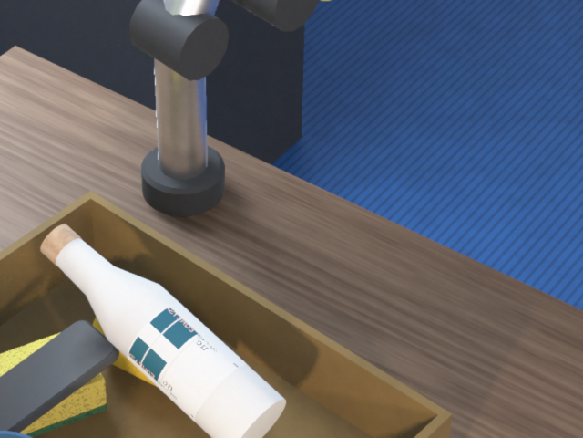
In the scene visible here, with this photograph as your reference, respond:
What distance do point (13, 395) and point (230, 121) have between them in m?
1.487

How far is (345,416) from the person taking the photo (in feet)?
4.672

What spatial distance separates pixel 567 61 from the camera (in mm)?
3252

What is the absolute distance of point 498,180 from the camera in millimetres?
2989

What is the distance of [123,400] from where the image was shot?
1.438 metres

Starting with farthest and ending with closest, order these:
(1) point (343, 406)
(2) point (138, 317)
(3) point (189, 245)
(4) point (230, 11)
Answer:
(4) point (230, 11) > (3) point (189, 245) > (1) point (343, 406) > (2) point (138, 317)

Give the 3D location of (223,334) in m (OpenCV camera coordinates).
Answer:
(-0.059, 0.100, 1.486)

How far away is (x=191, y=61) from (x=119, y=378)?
28.2 cm

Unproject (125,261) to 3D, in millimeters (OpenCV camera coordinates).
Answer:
(-149, 38, 1535)

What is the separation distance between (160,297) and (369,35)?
79.58 inches

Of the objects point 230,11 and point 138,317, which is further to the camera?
point 230,11

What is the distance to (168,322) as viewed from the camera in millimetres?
1328

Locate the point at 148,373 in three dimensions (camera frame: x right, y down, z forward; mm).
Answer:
(-112, 120, 1335)

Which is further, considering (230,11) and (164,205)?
(230,11)

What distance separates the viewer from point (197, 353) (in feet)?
4.323

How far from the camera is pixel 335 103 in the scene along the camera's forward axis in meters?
3.142

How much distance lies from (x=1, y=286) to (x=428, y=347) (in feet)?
1.224

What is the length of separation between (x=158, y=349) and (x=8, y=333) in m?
0.223

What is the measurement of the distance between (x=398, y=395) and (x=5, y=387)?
315 mm

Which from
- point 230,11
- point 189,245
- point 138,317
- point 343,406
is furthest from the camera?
point 230,11

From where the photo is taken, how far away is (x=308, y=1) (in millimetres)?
1562

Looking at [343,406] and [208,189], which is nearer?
[343,406]

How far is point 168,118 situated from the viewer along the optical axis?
1.558 meters
